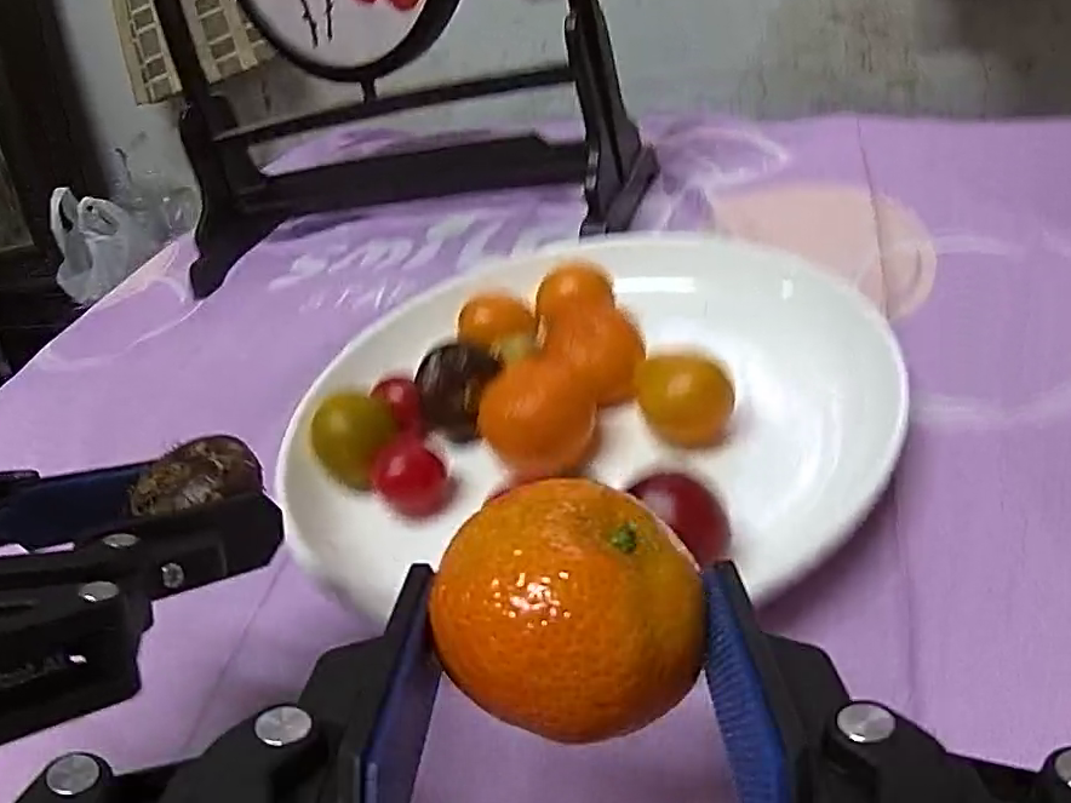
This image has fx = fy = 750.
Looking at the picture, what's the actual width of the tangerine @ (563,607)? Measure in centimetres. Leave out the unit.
4.2
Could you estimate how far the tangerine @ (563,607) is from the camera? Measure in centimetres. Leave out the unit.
9.8
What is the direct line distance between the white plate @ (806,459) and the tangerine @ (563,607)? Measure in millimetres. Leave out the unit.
197
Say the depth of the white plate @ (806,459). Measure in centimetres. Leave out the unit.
27.4
